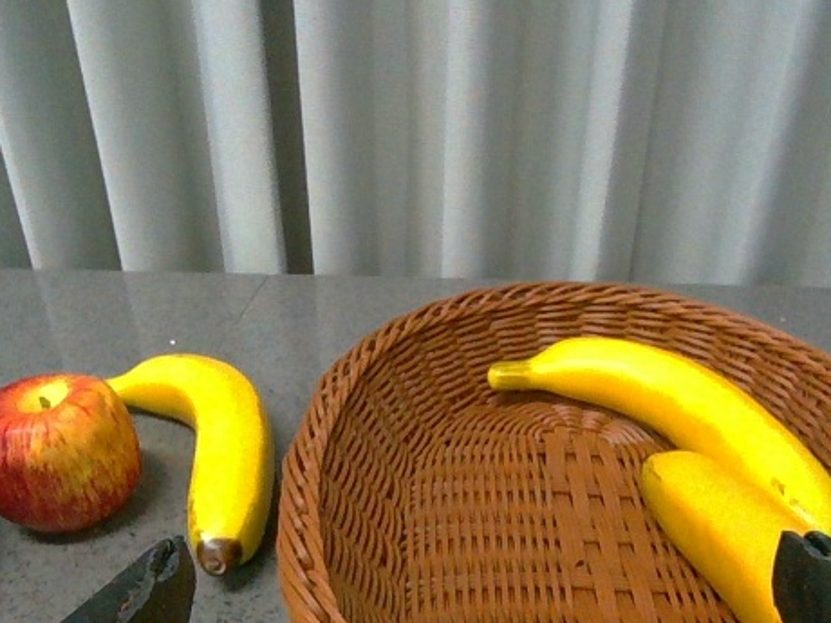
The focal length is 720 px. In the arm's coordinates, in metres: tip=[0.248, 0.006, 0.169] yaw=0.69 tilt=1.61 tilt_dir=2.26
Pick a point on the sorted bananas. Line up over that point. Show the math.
Sorted bananas: pixel (674, 403)
Spot straight below the gripper: below the picture
Offset right in the picture ≈ 0.125 m
Offset up in the picture ≈ 0.240 m
Picture right, in the arm's axes = (cos(yaw), sin(yaw)) = (cos(0.69), sin(0.69)) = (0.771, 0.637)
Picture up, in the arm's axes = (-sin(yaw), cos(yaw)) = (-0.637, 0.771)
Move = offset right * picture right + offset up * picture up = 0.125 * (0.771, 0.637) + 0.240 * (-0.637, 0.771) = (-0.057, 0.265) m
Goal = tip + move = (0.248, 0.006) + (-0.057, 0.265) = (0.191, 0.271) m
Length of the move = sqrt((-0.057)^2 + 0.265^2) = 0.271 m
Lined up already (within 0.02 m)? 0.271 >= 0.02, so no
